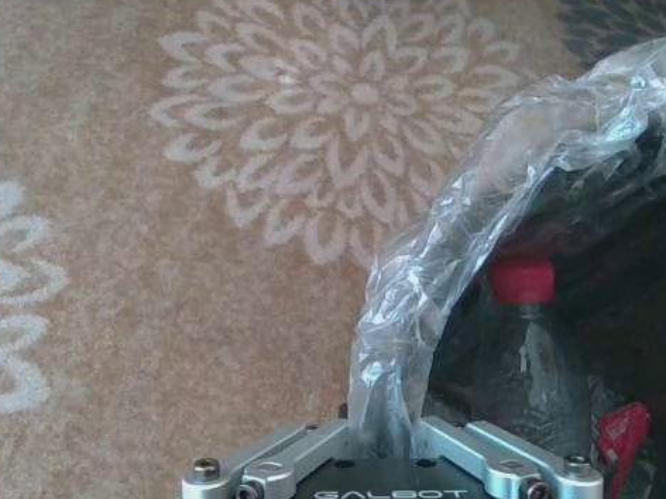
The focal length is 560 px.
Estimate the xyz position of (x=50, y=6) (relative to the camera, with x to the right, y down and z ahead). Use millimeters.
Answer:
(-309, -265, 626)

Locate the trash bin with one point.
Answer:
(594,219)

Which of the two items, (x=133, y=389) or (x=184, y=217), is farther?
(x=184, y=217)

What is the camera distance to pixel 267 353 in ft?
1.59

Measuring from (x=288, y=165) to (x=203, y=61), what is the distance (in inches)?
6.31

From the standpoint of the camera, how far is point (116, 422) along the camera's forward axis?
0.44 m

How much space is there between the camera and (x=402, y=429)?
0.16 meters

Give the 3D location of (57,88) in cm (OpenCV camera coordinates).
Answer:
(-28.0, -16.4, 57.8)

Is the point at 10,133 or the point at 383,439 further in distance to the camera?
the point at 10,133

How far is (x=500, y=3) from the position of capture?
2.439ft

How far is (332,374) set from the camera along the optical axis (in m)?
0.48

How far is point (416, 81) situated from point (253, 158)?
0.732 feet

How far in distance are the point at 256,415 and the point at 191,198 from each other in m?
0.22

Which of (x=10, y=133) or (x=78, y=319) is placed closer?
(x=78, y=319)

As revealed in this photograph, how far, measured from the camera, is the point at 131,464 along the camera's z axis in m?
0.43

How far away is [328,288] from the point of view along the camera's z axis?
521mm

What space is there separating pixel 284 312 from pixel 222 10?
1.244 feet

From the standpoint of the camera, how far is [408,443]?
0.16m
